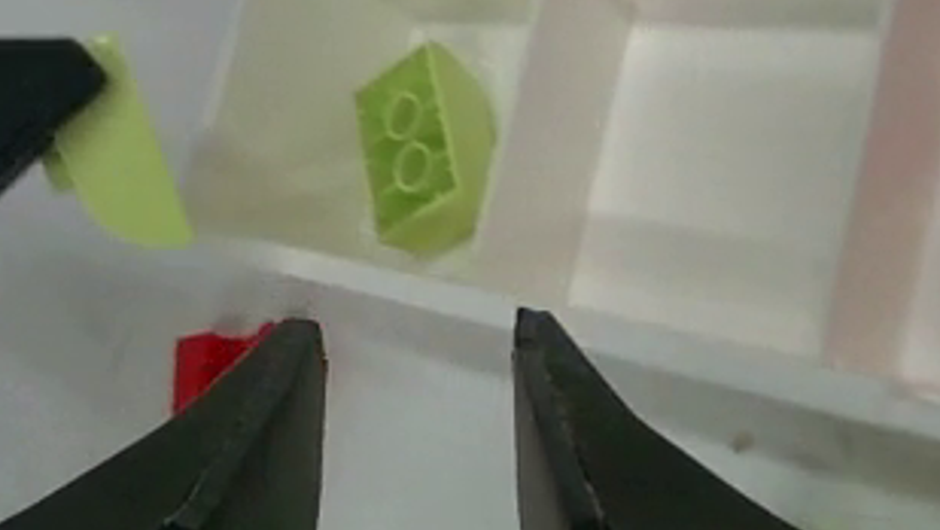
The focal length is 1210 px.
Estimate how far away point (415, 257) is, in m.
0.33
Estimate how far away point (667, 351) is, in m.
0.21
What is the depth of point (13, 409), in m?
0.47
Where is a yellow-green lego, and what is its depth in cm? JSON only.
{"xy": [424, 108], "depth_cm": 32.0}
